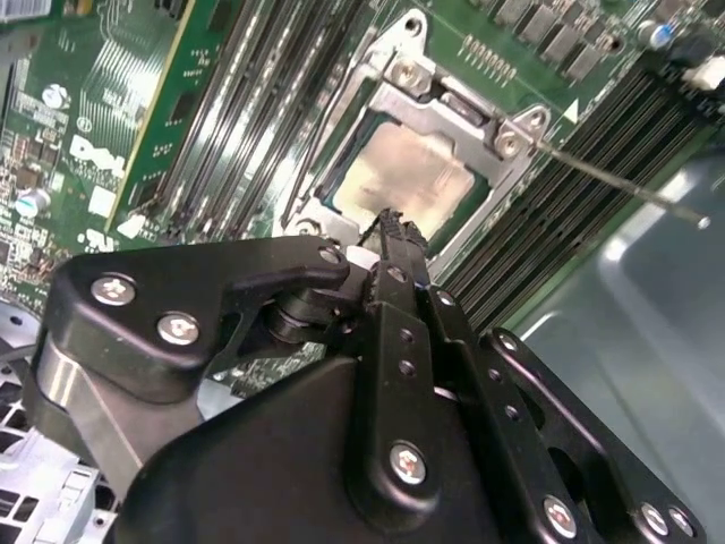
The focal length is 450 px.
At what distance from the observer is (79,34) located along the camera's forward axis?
0.143 m

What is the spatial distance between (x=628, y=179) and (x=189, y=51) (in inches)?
6.42

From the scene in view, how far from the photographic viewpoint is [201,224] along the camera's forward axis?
0.177m

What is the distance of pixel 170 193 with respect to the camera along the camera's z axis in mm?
171

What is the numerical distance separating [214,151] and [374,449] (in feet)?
0.441

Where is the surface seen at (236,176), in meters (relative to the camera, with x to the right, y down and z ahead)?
(-0.047, -0.035, 0.170)

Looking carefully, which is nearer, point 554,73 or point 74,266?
point 74,266

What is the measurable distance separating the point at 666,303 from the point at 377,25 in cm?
14.0

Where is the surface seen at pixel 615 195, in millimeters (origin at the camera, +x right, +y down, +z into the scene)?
(103, -30, 179)

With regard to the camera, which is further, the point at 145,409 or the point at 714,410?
the point at 714,410

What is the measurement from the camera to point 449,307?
0.124 metres

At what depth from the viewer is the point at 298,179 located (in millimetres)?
171

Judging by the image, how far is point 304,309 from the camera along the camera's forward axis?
4.22 inches

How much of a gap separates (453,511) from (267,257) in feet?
0.203

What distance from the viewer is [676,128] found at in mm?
163

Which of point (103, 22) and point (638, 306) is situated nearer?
point (103, 22)

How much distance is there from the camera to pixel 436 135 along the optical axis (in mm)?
158
